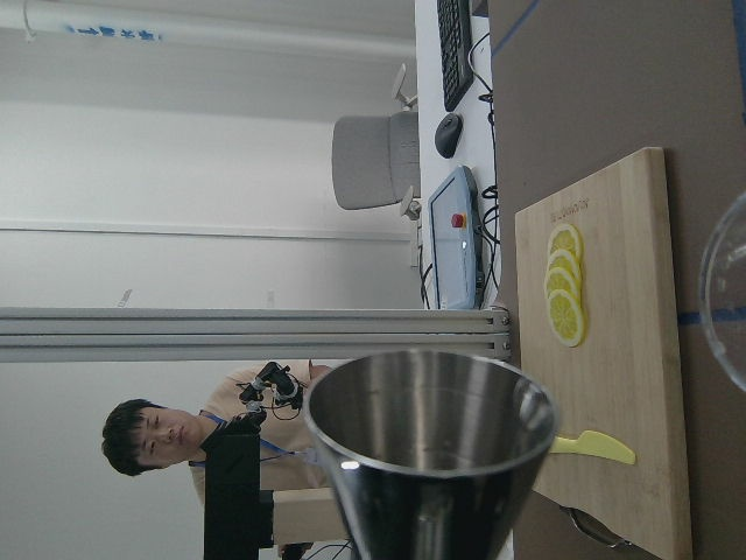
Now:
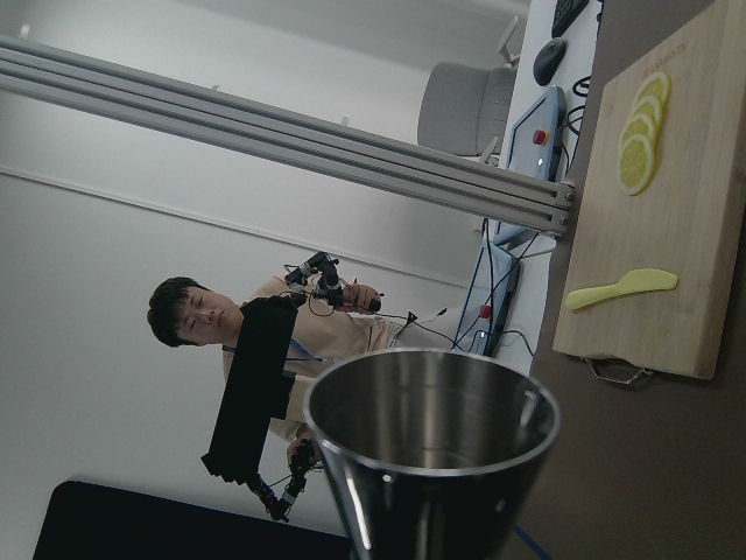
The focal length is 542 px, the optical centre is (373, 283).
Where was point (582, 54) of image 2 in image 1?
[479, 136]
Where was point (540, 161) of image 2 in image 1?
[464, 244]
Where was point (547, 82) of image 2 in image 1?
[451, 154]
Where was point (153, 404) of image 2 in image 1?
[127, 524]
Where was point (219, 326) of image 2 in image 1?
[181, 443]
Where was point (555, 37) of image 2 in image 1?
[449, 112]
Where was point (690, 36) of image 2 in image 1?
[589, 195]
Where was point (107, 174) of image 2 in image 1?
[24, 298]
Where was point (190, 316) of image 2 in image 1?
[148, 439]
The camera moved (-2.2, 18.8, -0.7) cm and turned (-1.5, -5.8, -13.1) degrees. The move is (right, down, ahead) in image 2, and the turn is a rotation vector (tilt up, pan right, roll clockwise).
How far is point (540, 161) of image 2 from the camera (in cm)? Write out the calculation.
Match in image 1: (464, 244)
Lens distortion: small
Corrected for the turn = (464, 244) rotated by (1.5, 5.8, 13.1) degrees = (530, 257)
Disparity in y = 257 − 161 = 96 px
Pixels from centre = 257 − 283 = -26 px
Depth = (focal length × move down − pixels from centre × move ahead) ÷ disparity = (542 × 18.8 − (-26) × (-0.7)) ÷ 96 = (10189.6 − 18.2) ÷ 96 = 10171.4 ÷ 96 = 106.0 cm
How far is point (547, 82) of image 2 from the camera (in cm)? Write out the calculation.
Match in image 1: (451, 154)
Lens distortion: small
Corrected for the turn = (451, 154) rotated by (1.5, 5.8, 13.1) degrees = (538, 164)
Disparity in y = 164 − 82 = 82 px
Pixels from centre = 164 − 283 = -119 px
Depth = (focal length × move down − pixels from centre × move ahead) ÷ disparity = (542 × 18.8 − (-119) × (-0.7)) ÷ 82 = (10189.6 − 83.3) ÷ 82 = 10106.3 ÷ 82 = 123.2 cm
